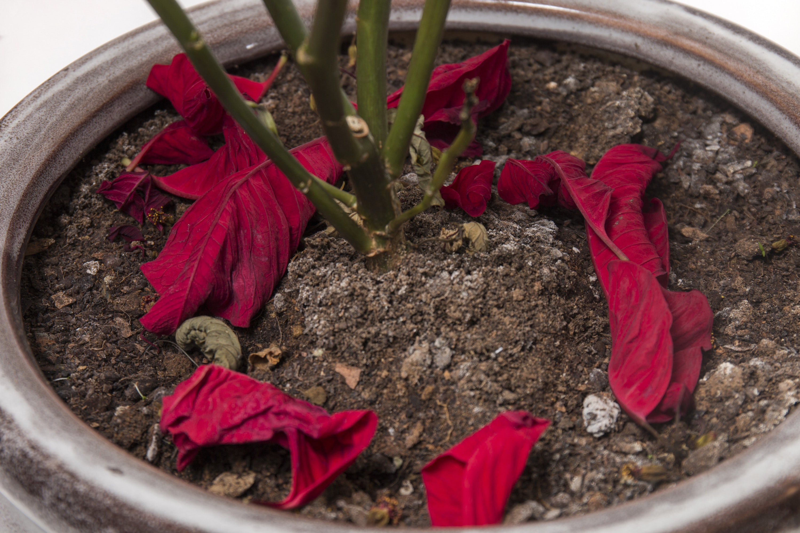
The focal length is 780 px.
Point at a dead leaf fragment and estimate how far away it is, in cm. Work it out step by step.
Position in the image: (210, 340)
Endpoints: (181, 324), (241, 356)
Size in pixels = sqrt((241 - 181)^2 + (356 - 324)^2) = 68 px
True size ≈ 2.5 cm
Distance = focal length * true size / size in pixels = 780 * 2.5 / 68 = 28.7 cm
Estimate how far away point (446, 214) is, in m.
0.314
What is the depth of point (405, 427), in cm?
26.9
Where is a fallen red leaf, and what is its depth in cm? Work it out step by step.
Position in the image: (265, 422)
Endpoints: (164, 398), (359, 452)
Size in pixels = sqrt((359 - 164)^2 + (452 - 398)^2) = 202 px
True size ≈ 6.5 cm
Distance = focal length * true size / size in pixels = 780 * 6.5 / 202 = 25.1 cm
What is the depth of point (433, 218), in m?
0.311
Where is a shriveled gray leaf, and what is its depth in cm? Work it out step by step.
Position in the image: (423, 161)
Endpoints: (417, 119), (433, 205)
Size in pixels = sqrt((433 - 417)^2 + (205 - 119)^2) = 87 px
True size ≈ 3.3 cm
Distance = focal length * true size / size in pixels = 780 * 3.3 / 87 = 29.6 cm
